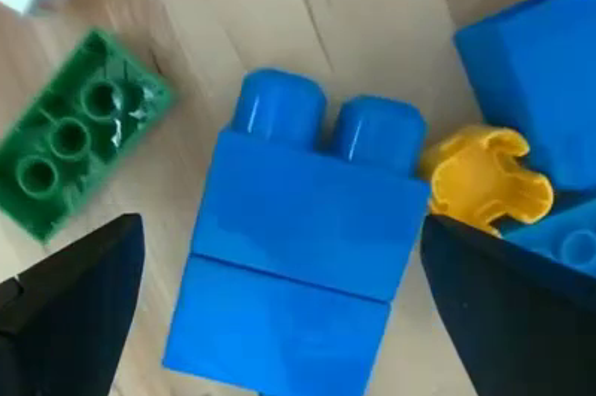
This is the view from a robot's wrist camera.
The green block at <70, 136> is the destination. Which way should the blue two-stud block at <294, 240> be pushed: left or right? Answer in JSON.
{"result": "left"}

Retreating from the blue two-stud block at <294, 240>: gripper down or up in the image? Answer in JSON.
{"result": "up"}

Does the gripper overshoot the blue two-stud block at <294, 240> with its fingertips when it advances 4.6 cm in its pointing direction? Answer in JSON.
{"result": true}

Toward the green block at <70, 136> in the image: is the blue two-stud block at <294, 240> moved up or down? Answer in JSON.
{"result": "up"}

